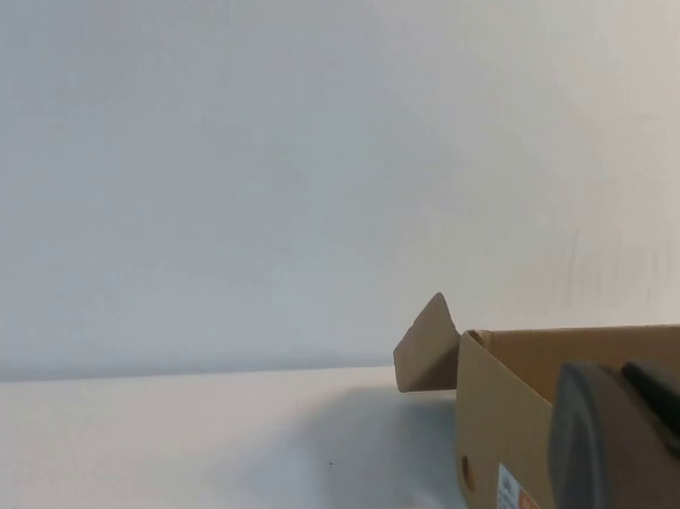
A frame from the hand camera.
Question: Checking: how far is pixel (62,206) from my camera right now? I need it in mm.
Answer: 696 mm

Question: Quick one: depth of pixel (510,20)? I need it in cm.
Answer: 71.7 cm

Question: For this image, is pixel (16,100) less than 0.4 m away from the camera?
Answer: nope

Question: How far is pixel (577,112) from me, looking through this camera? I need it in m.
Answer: 0.753 m

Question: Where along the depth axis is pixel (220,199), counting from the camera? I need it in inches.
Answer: 28.2 in

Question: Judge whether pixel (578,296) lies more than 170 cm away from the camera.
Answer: nope

